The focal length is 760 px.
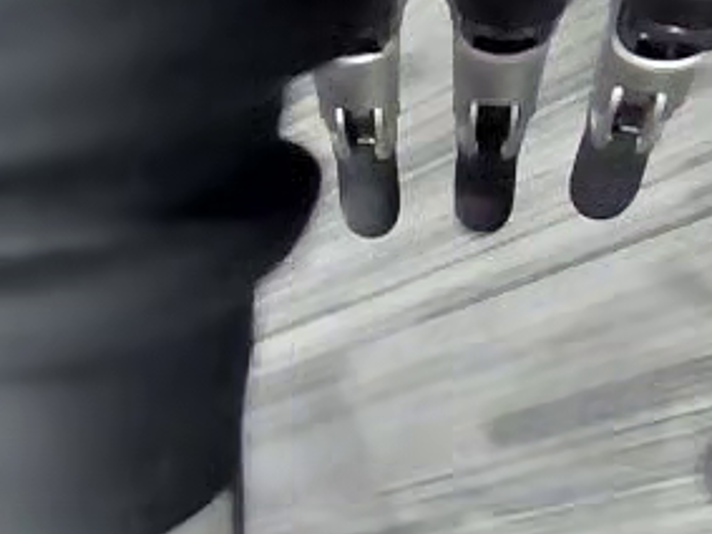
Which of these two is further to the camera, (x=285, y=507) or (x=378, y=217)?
(x=285, y=507)

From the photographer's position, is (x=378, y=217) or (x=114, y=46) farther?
(x=378, y=217)

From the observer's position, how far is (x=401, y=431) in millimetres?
742

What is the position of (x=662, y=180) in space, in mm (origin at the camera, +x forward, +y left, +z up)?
(600, -247, 70)

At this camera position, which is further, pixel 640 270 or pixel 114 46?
pixel 640 270

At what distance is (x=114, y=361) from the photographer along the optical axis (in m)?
0.06

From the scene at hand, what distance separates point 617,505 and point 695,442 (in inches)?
3.60

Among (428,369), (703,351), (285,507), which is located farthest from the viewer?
(285,507)

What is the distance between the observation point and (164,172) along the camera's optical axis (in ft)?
0.19

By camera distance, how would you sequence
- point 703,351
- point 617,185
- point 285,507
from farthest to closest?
point 285,507
point 703,351
point 617,185

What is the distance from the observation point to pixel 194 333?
2.63 inches

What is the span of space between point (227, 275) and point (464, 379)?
0.66 meters

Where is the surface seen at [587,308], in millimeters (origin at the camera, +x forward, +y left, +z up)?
(638, -199, -36)

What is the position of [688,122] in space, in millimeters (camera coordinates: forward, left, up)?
(587, -261, 114)

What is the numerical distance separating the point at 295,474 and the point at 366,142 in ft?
2.33

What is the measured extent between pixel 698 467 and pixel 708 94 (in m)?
0.30

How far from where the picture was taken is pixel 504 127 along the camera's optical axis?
15.0 centimetres

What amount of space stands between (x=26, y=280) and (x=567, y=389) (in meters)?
0.64

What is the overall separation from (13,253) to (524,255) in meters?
0.63

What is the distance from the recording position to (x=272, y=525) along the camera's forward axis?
2.729 ft

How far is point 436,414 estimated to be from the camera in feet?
2.37

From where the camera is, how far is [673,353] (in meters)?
0.60

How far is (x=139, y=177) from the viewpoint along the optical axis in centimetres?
5.6
